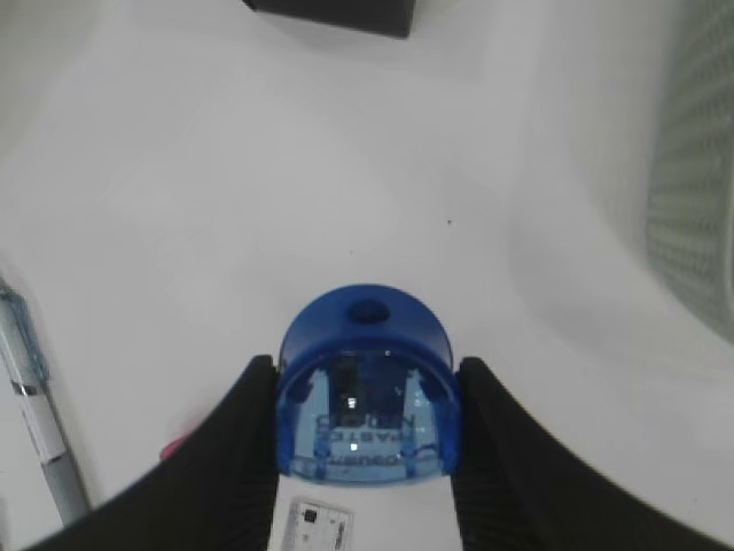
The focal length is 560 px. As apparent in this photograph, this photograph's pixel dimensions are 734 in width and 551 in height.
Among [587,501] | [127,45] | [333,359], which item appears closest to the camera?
[587,501]

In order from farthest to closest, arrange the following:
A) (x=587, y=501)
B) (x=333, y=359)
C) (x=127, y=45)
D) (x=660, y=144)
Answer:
(x=127, y=45), (x=660, y=144), (x=333, y=359), (x=587, y=501)

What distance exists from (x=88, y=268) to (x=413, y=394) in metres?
0.219

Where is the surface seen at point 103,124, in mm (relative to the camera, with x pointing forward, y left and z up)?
(260, 122, 59)

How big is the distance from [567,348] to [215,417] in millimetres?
191

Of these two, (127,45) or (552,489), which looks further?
(127,45)

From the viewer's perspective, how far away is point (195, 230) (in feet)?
0.852

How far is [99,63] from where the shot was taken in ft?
0.845

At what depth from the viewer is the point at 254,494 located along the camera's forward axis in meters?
0.086

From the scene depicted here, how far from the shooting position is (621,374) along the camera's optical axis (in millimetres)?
243

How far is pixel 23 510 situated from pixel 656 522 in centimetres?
31.5

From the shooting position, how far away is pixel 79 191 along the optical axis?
0.264 metres

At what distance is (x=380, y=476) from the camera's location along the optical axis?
0.357ft

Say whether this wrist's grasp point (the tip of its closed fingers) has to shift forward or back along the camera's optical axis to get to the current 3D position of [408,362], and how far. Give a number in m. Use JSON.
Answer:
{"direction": "back", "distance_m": 0.024}

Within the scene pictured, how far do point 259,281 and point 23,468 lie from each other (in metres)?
0.154

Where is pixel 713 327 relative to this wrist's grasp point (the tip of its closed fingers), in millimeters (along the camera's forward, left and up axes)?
(56, -109, 2)

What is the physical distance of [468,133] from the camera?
24.2 centimetres

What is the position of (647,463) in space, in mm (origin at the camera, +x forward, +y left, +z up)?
(245, -120, -91)

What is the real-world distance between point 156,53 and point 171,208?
0.227 ft

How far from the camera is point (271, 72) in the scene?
24.9 centimetres

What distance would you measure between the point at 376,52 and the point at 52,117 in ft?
0.502

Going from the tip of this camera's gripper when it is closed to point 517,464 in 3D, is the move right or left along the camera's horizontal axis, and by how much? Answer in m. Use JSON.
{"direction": "right", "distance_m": 0.021}

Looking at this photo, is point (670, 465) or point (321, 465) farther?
point (670, 465)

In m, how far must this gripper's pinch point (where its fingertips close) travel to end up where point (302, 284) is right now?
0.139

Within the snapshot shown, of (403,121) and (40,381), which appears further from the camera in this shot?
(40,381)

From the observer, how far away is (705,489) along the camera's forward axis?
24.3 cm

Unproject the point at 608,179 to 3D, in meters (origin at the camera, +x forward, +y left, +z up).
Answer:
(0.237, -0.100, 0.031)
